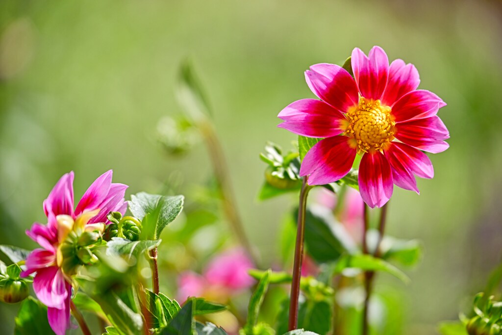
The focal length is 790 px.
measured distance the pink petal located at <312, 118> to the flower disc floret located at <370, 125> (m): 0.03
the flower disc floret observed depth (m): 0.34
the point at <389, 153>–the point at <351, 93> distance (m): 0.03
